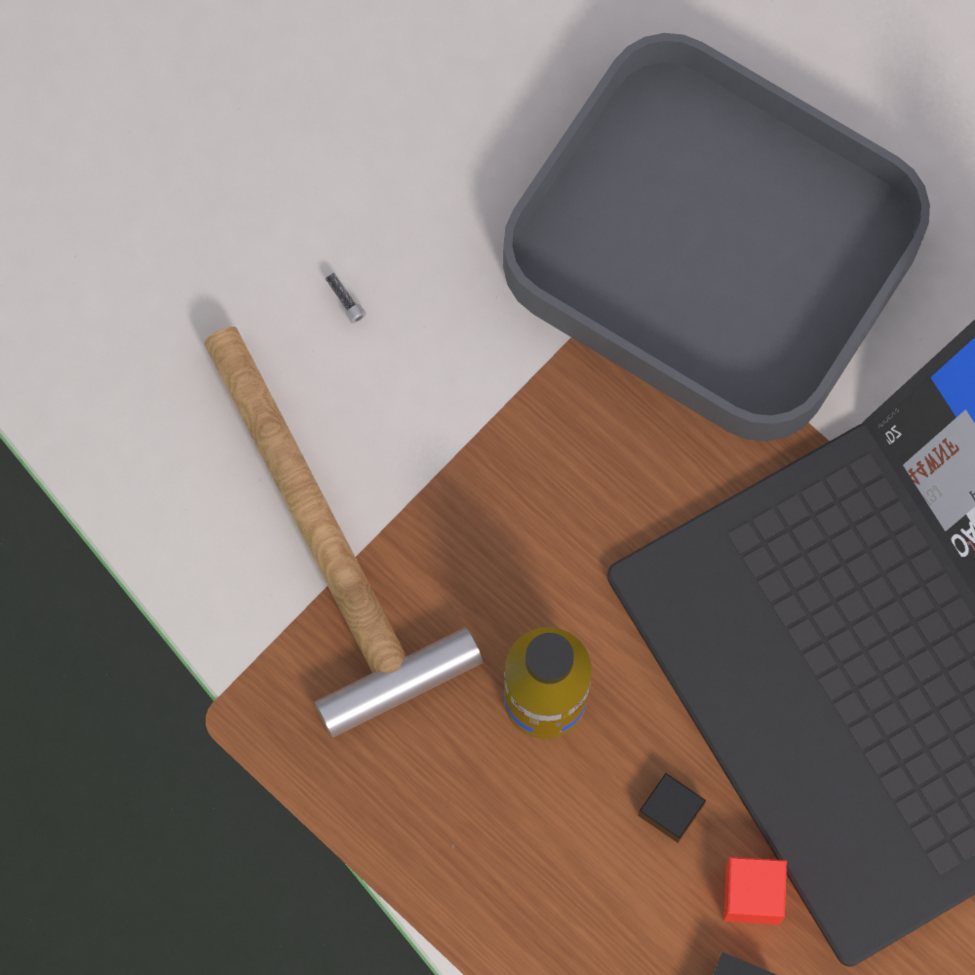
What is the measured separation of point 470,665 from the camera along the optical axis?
2.170m

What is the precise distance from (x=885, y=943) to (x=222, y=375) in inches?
22.60

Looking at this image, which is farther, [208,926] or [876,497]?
[208,926]

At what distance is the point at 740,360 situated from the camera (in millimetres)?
2245

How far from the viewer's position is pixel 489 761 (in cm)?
217.2

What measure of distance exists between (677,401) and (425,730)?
0.282 meters

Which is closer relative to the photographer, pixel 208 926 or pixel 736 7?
pixel 736 7

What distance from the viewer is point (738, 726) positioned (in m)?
2.167

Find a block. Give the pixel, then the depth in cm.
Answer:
(672, 807), 214.5 cm

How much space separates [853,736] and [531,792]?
213 millimetres

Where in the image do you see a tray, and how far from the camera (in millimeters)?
[715, 236], 2269 millimeters

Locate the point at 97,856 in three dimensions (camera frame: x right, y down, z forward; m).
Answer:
(-0.333, 0.315, 2.841)

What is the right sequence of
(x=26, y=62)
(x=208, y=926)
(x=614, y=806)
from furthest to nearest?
(x=208, y=926)
(x=26, y=62)
(x=614, y=806)

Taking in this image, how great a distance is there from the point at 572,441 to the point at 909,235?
0.273 metres

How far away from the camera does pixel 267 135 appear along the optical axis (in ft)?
7.513

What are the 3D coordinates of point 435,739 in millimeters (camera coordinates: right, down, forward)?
(-34, 165, 2176)

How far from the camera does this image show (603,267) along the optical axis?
89.05 inches

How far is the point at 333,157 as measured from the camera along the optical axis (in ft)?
7.500

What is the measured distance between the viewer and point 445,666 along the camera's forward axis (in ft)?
7.098
